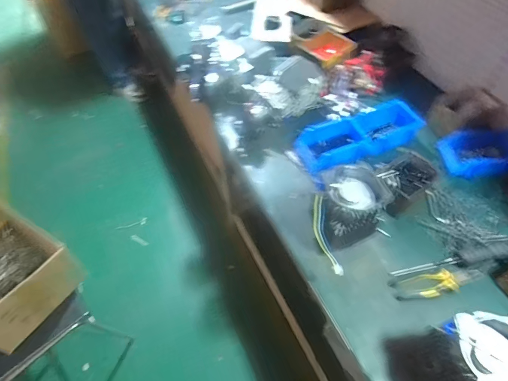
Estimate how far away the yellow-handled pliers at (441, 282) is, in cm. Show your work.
Edges: (393, 294), (482, 273)
Physical size across the line of sight ≈ 21.0 cm
Apparent size = sqrt((482 - 393)^2 + (294 - 273)^2) = 91 px
Focal length ≈ 340 px
Distance = focal length * physical size / apparent size = 340 * 21.0 / 91 = 78.5 cm
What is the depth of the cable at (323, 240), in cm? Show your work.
Edges: (315, 194), (337, 274)
Physical size across the line of sight ≈ 17.9 cm
Apparent size = sqrt((337 - 315)^2 + (274 - 194)^2) = 83 px
Distance = focal length * physical size / apparent size = 340 * 17.9 / 83 = 73.3 cm
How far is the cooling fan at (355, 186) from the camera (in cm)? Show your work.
Edges: (326, 192), (392, 192)
Physical size across the line of sight ≈ 14.0 cm
Apparent size = 392 - 326 = 66 px
Distance = focal length * physical size / apparent size = 340 * 14.0 / 66 = 72.1 cm
